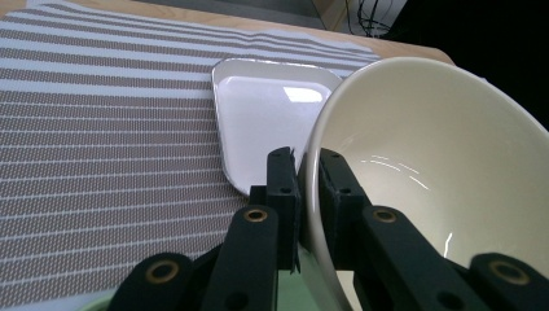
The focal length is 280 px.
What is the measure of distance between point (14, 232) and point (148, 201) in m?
0.07

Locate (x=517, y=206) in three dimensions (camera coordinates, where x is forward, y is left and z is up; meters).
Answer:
(0.140, -0.121, -0.026)

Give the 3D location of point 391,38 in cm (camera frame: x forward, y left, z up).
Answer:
(133.8, -55.7, 56.1)

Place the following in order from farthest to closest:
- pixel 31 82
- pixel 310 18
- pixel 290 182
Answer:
pixel 310 18 → pixel 31 82 → pixel 290 182

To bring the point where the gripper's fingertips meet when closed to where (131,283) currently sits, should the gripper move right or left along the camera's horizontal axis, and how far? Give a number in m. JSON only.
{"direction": "left", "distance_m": 0.036}

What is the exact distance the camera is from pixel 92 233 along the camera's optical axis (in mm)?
177

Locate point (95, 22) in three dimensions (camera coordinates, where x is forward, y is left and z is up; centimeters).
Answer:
(28.1, 18.2, 13.4)

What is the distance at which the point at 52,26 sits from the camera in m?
0.26

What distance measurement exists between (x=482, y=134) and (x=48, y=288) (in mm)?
252

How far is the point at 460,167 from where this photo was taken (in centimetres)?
16.4

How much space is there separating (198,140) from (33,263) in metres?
0.13

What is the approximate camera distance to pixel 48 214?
0.576 feet

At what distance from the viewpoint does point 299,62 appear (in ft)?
1.12

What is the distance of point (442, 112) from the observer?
0.496 feet

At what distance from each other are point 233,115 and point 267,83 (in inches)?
2.51

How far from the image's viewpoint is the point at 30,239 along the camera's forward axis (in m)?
0.17

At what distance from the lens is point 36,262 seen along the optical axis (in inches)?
6.33

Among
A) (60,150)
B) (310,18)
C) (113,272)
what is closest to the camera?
(113,272)

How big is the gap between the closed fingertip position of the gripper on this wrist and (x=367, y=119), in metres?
0.06

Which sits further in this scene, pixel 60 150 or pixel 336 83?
pixel 336 83

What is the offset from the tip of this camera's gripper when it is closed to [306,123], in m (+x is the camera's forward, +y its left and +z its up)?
(0.174, -0.022, 0.040)

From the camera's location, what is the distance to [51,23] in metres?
0.26

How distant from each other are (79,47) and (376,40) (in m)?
0.43

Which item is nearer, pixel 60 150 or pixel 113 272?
pixel 113 272

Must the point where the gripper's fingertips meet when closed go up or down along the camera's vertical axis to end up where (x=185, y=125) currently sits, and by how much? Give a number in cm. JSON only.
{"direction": "up", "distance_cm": 3.4}

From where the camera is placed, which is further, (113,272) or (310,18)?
(310,18)

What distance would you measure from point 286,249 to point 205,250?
0.13 m
